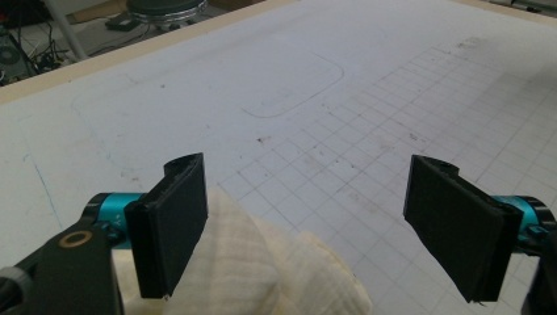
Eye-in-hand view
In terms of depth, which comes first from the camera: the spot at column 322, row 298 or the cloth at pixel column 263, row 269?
the cloth at pixel column 263, row 269
